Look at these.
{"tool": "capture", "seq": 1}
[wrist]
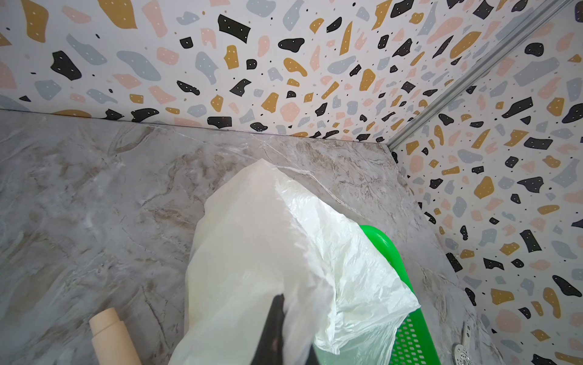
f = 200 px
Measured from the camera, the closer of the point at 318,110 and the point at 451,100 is the point at 318,110.
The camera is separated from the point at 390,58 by 47 cm.
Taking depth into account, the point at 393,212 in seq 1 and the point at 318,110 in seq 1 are 36 cm apart.
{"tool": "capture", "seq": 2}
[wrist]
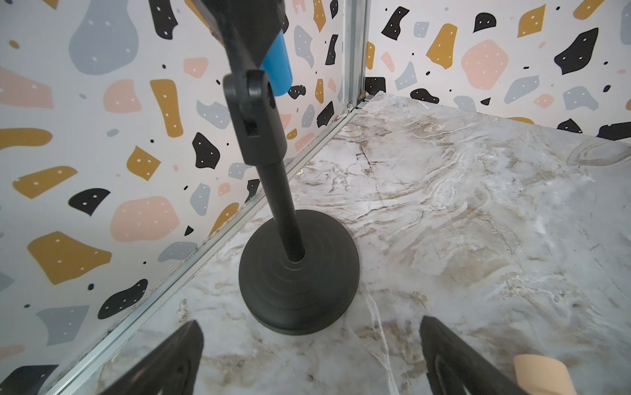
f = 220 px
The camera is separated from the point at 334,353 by 17 cm.
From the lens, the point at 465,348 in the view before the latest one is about 51 cm away.
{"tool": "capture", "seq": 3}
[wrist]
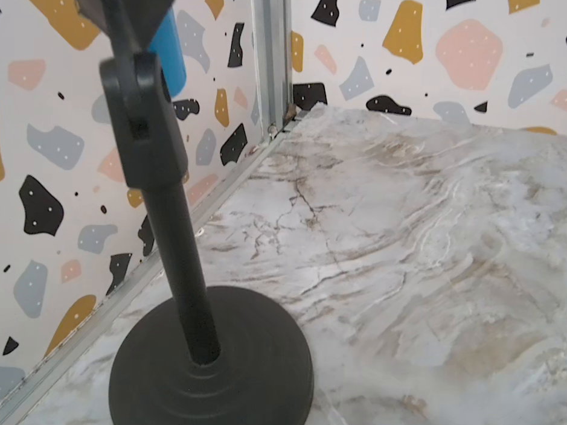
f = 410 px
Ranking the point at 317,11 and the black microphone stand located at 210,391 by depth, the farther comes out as the point at 317,11.
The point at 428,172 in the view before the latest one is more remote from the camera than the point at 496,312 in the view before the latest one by 10 cm.
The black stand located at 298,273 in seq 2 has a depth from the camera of 19 cm.
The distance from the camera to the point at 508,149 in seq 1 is 56 cm.
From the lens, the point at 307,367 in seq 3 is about 21 cm away.
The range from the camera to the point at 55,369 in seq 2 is 20 cm.
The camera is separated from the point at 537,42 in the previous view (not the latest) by 27 cm.
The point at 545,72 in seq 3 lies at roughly 40 cm from the camera.
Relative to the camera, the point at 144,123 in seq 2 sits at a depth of 20 cm.
